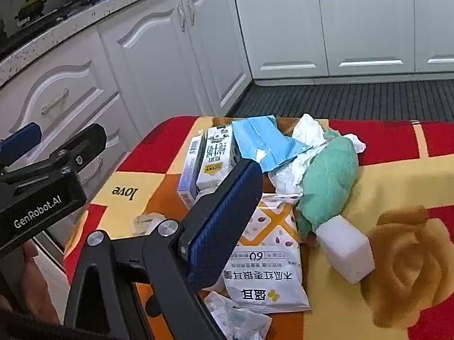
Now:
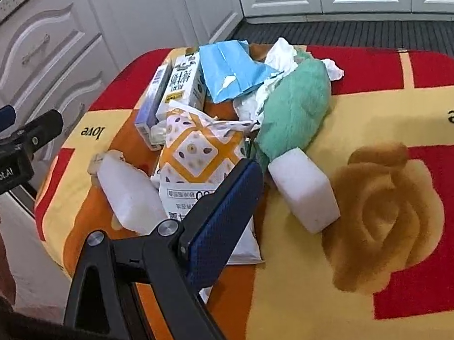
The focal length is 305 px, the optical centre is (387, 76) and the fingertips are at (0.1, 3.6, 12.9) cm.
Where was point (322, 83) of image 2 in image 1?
[351, 158]
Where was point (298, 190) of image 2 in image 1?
[343, 249]
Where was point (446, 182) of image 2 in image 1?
out of view
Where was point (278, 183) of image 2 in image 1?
[325, 244]
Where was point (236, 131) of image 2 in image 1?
[286, 203]
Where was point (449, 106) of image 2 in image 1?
out of view
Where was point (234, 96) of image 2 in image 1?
[271, 169]
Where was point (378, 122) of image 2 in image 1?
[400, 188]
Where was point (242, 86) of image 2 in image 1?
[277, 159]
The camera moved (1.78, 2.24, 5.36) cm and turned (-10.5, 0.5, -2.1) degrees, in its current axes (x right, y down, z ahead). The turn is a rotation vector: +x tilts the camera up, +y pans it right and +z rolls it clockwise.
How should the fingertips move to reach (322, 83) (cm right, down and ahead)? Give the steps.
Same point in image 1: (351, 158)
Lens distortion: small
Corrected for the turn = (351, 158) rotated by (10.5, -0.5, 2.1) degrees = (348, 99)
Parallax in x = 348 - 322 = 26 px
Pixels from centre = 348 - 387 = -39 px
Depth = (focal length · move right - pixels from centre · move ahead) / parallax = (305 · 1.78 - (-39) · 5.36) / 26 = (542.9 - (-209.04)) / 26 = 751.94 / 26 = 28.9 cm
Right of the camera = (x - centre x) · depth / focal length = (322 - 387) · 28.9 / 305 = -6.2 cm
Down from the camera = (y - centre y) · depth / focal length = (83 - 76) · 28.9 / 305 = 0.7 cm
From the fingertips = (right, down, depth) - fingertips = (-6.2, 0.7, 28.9) - (0.1, 3.6, 12.9) = (-6.3, -2.9, 16.0) cm
Would the fingertips close on that exact spot? no
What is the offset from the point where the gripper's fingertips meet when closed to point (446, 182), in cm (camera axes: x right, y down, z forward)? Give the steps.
Same point in image 1: out of view, so can't triangulate
Depth by eye ≈ 25.3 cm
Right of the camera ≈ 5.2 cm
Down from the camera ≈ 9.3 cm
From the fingertips = (right, down, depth) - fingertips = (5.2, 9.3, 25.3) - (0.1, 3.6, 12.9) = (5.1, 5.7, 12.4) cm
Would the fingertips close on that exact spot? no
